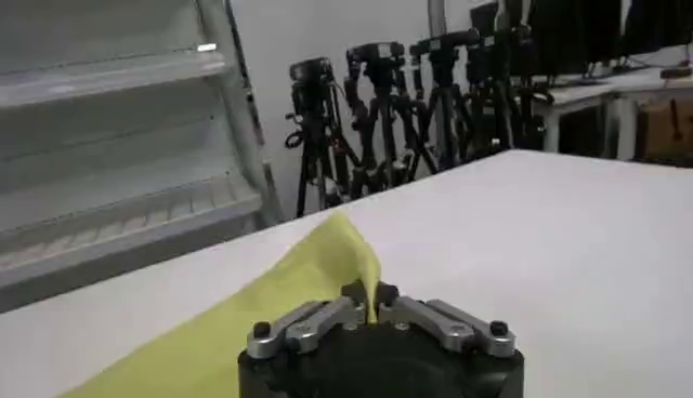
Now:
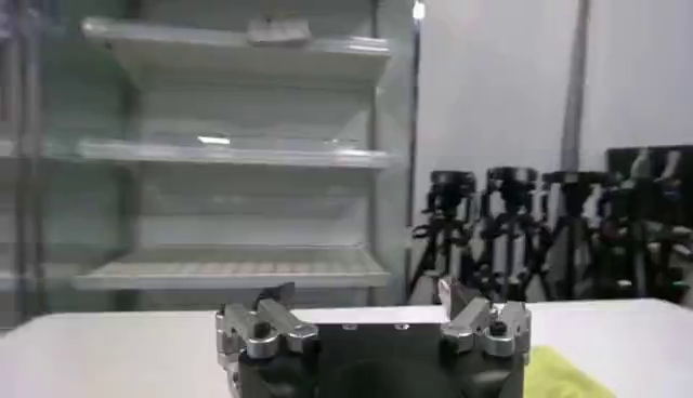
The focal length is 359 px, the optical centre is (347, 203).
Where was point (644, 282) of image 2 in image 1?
[512, 136]
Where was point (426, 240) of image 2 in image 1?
[301, 148]
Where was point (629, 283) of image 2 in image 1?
[499, 140]
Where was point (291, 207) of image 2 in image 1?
[134, 147]
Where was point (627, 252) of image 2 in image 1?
[496, 111]
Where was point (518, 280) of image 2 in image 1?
[403, 165]
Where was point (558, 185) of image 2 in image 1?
[426, 56]
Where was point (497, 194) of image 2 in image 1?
[364, 78]
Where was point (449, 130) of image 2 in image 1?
[305, 15]
